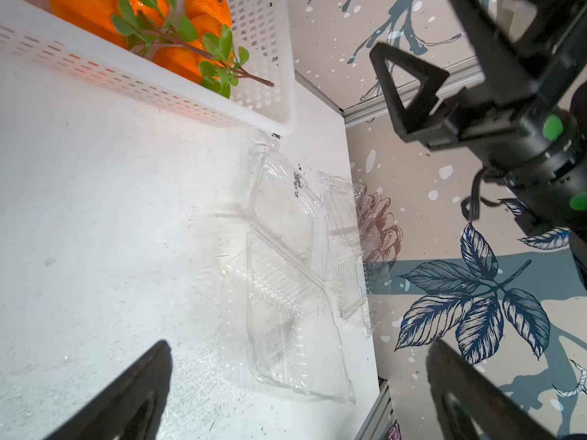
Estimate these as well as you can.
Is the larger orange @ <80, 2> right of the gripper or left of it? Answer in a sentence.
From the hand's current position, the larger orange @ <80, 2> is to the left.
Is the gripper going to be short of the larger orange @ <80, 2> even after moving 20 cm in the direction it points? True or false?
False
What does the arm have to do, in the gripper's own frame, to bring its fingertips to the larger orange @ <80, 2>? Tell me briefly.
Shift 15.5 cm left, 12.4 cm up and 16.2 cm forward.
